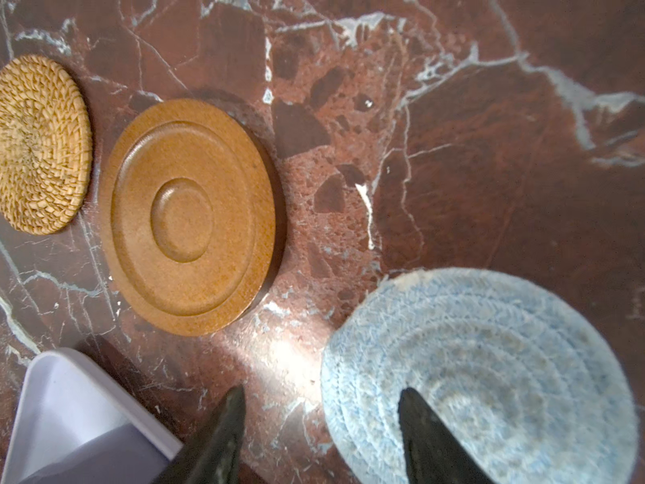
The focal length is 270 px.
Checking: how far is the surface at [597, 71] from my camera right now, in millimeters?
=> 93 mm.
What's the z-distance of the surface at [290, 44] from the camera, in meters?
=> 0.123 m.
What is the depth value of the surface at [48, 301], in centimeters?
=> 18.7 cm.
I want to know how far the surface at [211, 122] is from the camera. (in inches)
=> 4.9 in.
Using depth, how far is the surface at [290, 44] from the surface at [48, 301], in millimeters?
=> 226 mm.
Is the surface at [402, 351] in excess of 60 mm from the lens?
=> Yes.
